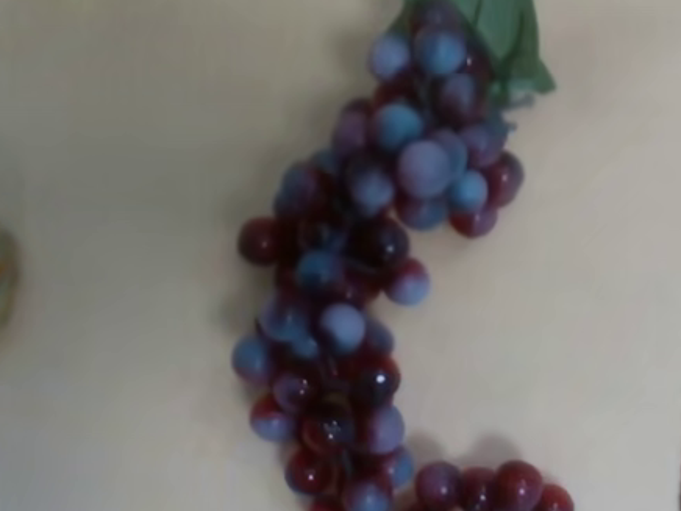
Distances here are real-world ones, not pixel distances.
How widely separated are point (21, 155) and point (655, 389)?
0.276 metres

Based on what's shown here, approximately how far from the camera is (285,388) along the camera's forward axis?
0.344 m

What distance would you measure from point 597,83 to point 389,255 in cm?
11.6

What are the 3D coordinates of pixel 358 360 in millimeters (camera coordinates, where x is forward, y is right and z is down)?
(343, 6, 38)

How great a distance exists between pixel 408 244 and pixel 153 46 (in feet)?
0.482

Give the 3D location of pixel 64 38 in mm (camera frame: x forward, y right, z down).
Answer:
(417, -117, -92)

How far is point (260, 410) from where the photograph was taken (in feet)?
1.166

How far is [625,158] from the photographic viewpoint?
1.236 feet

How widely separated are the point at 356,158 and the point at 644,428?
0.504 feet

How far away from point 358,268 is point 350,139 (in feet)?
0.162

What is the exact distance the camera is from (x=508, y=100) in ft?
1.183

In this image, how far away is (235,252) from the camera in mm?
395

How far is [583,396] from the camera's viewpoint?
36.8cm

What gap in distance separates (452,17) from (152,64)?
5.44 inches

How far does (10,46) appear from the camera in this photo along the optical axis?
420 mm

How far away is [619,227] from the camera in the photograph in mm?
374

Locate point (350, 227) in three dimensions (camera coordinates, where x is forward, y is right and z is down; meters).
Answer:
(0.345, 0.004, -0.010)

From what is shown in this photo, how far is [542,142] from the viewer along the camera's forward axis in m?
0.382
